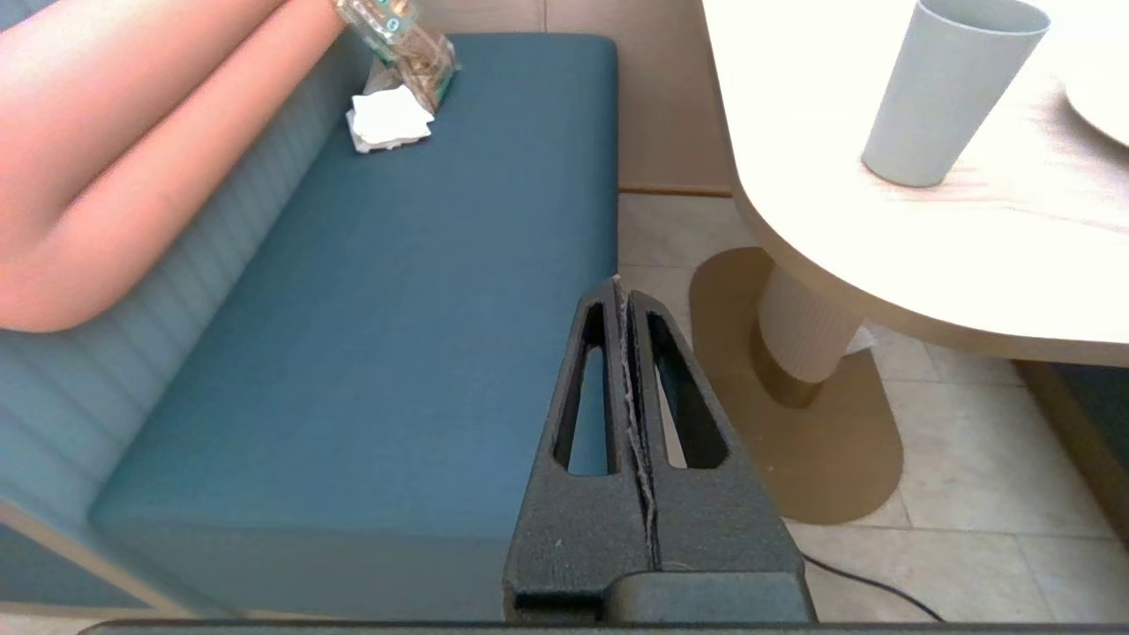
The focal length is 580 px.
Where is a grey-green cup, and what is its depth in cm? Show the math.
Pixel: (970, 41)
Edges: (900, 52), (988, 113)
Size in the image = √((988 - 900)² + (113 - 52)²) = 107 px
True size ≈ 7.1 cm
Depth = focal length · true size / size in the image = 580 · 7.1 / 107 = 38.5 cm
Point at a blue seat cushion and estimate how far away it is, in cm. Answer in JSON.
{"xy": [315, 488], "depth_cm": 59.7}
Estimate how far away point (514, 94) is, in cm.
116.4
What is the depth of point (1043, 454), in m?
1.126
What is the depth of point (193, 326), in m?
0.722
